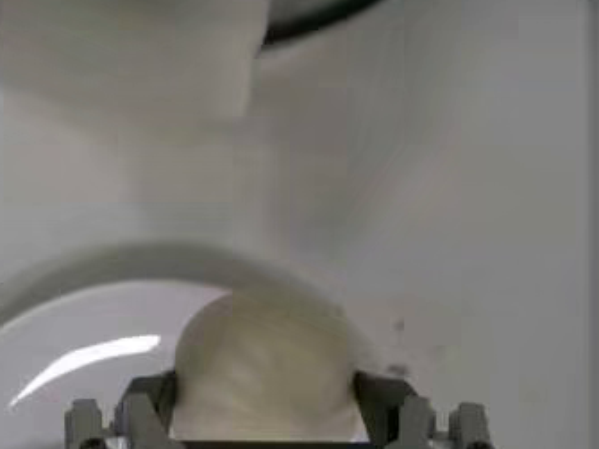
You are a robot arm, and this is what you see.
Q1. How far from the camera would you say the surface at [152, 158] is?
A1. 38.3cm

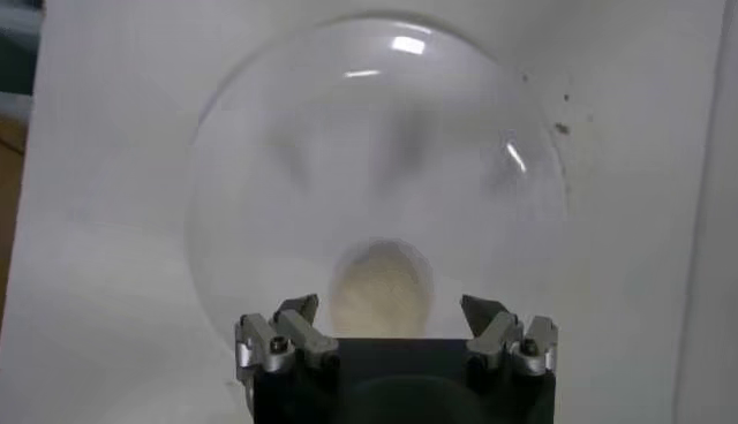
Q2. How far from the camera would you say the surface at [361, 36] is?
A2. 29.3cm

